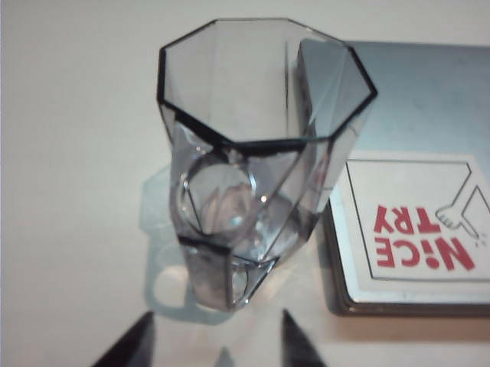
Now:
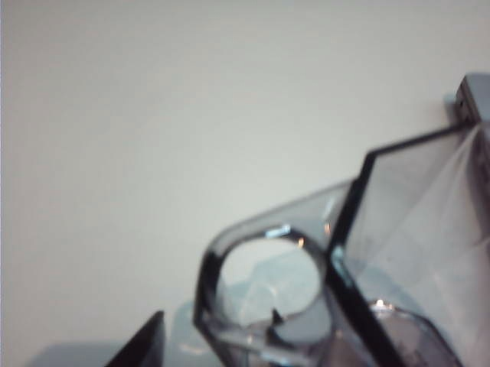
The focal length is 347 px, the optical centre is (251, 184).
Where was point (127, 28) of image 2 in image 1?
[18, 18]
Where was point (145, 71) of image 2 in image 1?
[34, 54]
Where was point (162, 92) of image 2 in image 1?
[49, 70]
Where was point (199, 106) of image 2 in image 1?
[83, 81]
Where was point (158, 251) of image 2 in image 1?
[39, 195]
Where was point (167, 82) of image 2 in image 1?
[54, 62]
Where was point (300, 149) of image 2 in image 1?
hidden
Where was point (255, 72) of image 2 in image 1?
[137, 51]
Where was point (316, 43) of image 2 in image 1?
[194, 26]
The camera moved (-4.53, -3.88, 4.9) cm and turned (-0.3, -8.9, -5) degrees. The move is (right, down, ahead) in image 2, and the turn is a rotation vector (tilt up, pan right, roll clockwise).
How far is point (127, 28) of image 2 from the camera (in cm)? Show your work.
Match in image 1: (18, 18)
Lens distortion: small
With the camera's turn undone = (18, 18) rotated by (0.3, 8.9, 5) degrees = (102, 13)
Disparity in x = 102 − 127 = -25 px
Pixels from centre = 102 − 251 = -149 px
Depth = (focal length × move right − pixels from centre × move ahead) ÷ disparity = (347 × (-4.53) − (-149) × 4.9) ÷ (-25) = (-1571.91 − (-730.1)) ÷ (-25) = -841.81 ÷ (-25) = 33.7 cm
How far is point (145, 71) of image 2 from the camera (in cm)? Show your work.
Match in image 1: (34, 54)
Lens distortion: small
With the camera's turn undone = (34, 54) rotated by (0.3, 8.9, 5) degrees = (113, 47)
Disparity in x = 113 − 145 = -32 px
Pixels from centre = 113 − 251 = -138 px
Depth = (focal length × move right − pixels from centre × move ahead) ÷ disparity = (347 × (-4.53) − (-138) × 4.9) ÷ (-32) = (-1571.91 − (-676.2)) ÷ (-32) = -895.71 ÷ (-32) = 28.0 cm
